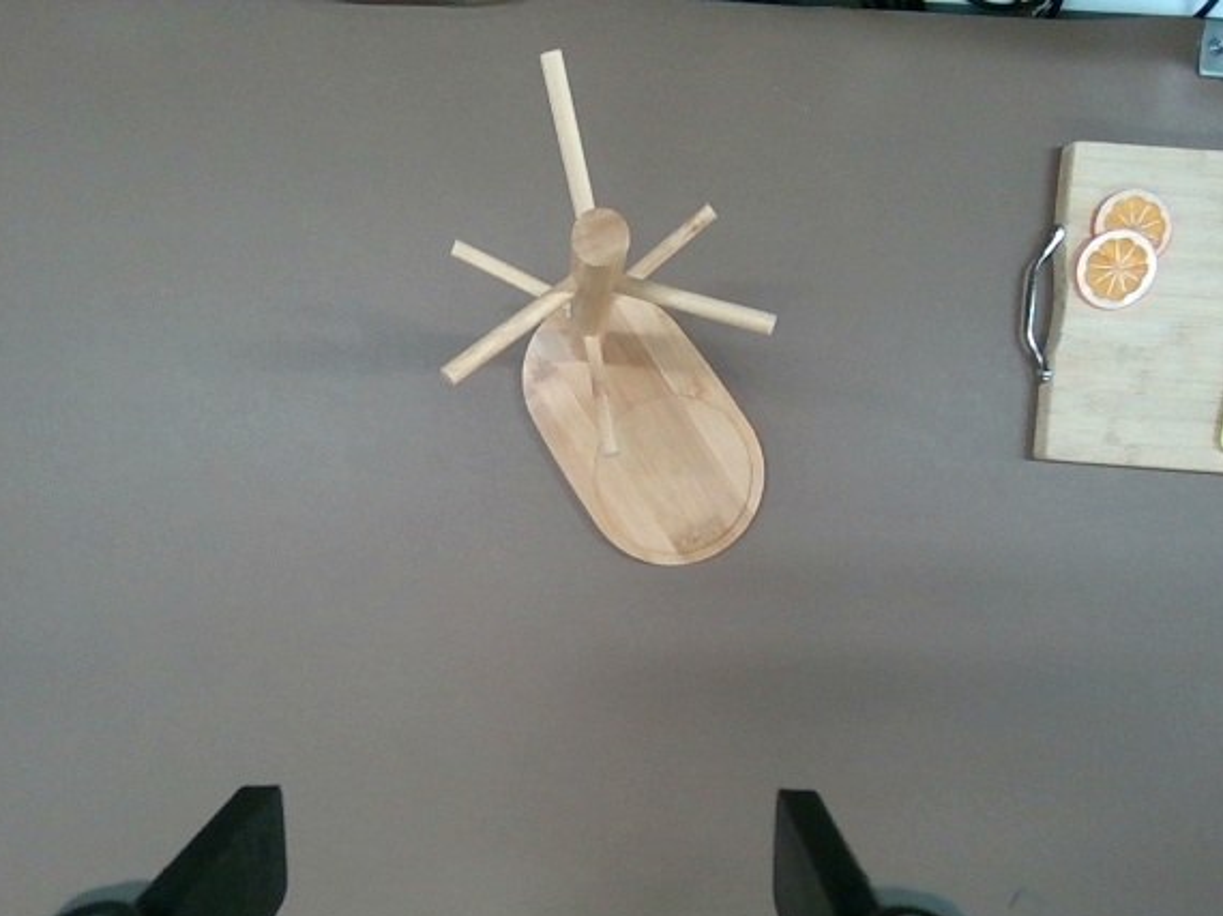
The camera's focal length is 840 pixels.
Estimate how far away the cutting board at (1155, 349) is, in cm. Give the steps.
Physical size ~ 23.7 cm
Endpoints: (1147, 465), (1170, 149)
Size in pixels = sqrt((1170 - 1147)**2 + (465 - 149)**2) = 317 px
Depth = focal length * physical size / size in pixels = 840 * 23.7 / 317 = 62.8 cm
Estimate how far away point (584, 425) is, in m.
0.624
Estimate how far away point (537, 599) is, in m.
0.641
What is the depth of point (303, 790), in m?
0.645
